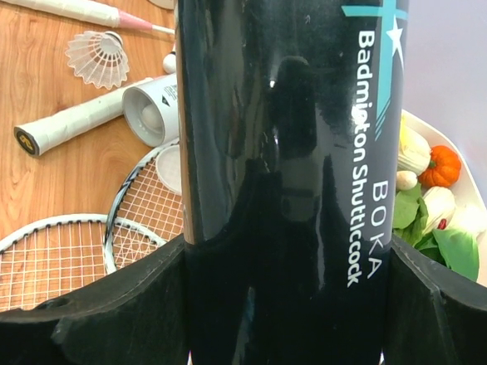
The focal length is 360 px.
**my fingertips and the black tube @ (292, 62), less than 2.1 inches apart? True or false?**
false

